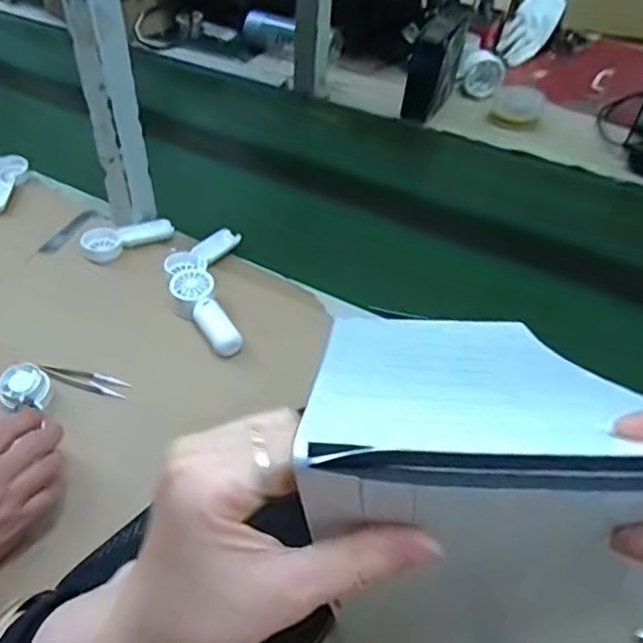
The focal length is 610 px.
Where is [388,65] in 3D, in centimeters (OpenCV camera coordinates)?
(9.8, -42.8, 110.3)

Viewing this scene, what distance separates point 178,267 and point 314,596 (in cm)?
51.8

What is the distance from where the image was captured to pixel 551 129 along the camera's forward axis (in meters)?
0.974

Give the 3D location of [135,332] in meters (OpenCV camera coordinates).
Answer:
(-0.228, 0.015, 0.699)

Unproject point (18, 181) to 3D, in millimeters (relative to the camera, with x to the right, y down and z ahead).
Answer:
(-419, -190, 790)

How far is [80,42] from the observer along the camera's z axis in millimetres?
586

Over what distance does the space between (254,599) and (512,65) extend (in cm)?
110.3

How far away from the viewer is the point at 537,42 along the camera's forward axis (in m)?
1.120

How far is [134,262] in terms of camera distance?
71.4 centimetres

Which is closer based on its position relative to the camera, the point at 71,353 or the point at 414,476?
the point at 414,476

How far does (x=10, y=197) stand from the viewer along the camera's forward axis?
2.499 feet

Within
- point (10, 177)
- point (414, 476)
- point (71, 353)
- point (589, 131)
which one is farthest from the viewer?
point (589, 131)

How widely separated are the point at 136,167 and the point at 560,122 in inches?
24.84

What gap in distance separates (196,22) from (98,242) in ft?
2.208

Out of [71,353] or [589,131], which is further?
[589,131]

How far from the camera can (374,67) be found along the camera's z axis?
43.24 inches

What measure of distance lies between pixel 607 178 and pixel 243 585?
87.0 centimetres

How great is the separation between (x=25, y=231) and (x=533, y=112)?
756 millimetres

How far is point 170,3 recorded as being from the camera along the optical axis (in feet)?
3.924

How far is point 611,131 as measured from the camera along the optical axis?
0.955 metres

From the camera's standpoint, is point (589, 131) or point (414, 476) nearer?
point (414, 476)

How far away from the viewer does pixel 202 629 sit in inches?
7.65

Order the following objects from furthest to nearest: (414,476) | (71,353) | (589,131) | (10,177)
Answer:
1. (589,131)
2. (10,177)
3. (71,353)
4. (414,476)
